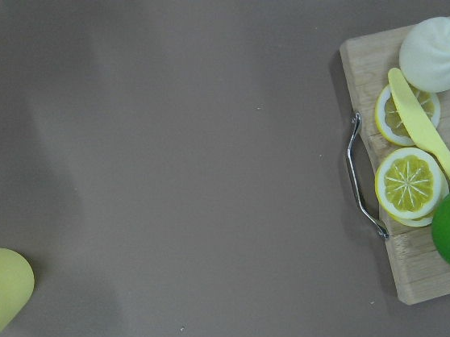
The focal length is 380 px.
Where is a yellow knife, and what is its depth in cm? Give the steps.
Position in the image: (421, 129)
Endpoints: (412, 138), (433, 125)
Size in pixels = √((433 − 412)² + (138 − 125)²) = 25 px
Actual size ≈ 2.2 cm
Distance from the camera = focal length × actual size ÷ size in pixels = 380 × 2.2 ÷ 25 = 33.4 cm
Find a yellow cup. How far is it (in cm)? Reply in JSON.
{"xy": [2, 281], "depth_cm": 25.8}
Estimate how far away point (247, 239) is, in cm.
33.3
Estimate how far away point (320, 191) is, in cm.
33.6
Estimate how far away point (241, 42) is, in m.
0.327
